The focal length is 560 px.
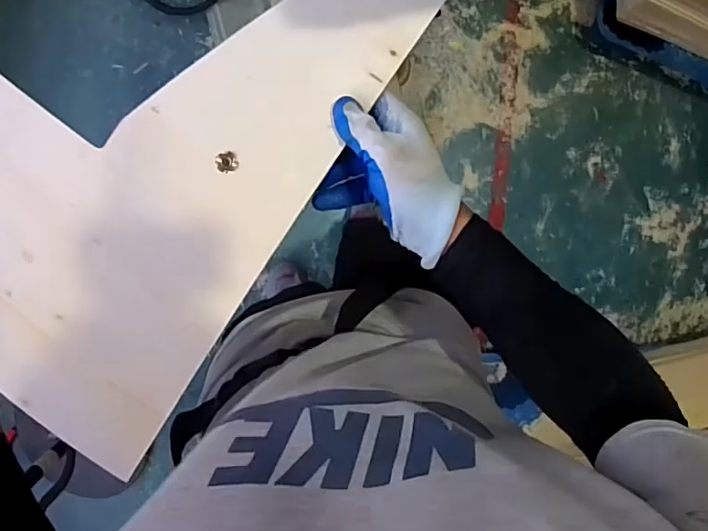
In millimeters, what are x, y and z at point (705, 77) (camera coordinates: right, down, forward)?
(1127, -568, 1453)

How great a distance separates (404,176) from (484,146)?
114.4 centimetres

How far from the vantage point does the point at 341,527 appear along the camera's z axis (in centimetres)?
24.3

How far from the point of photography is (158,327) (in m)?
0.412

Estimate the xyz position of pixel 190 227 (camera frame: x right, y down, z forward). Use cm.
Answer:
(-12.4, -2.7, 41.2)

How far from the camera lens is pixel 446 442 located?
12.15 inches

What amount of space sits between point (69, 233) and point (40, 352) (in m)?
0.101

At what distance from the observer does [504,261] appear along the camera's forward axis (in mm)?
396

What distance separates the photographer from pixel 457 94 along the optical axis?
1.465m

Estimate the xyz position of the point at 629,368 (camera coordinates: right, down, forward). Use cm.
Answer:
(20.8, 8.3, 38.4)

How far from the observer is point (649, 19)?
126.8 cm

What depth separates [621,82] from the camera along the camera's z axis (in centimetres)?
150.5

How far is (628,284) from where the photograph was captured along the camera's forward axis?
5.042ft

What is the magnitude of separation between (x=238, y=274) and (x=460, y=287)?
0.557 feet

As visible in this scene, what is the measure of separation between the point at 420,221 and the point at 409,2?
18.5cm

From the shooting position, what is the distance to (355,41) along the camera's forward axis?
42.2 cm
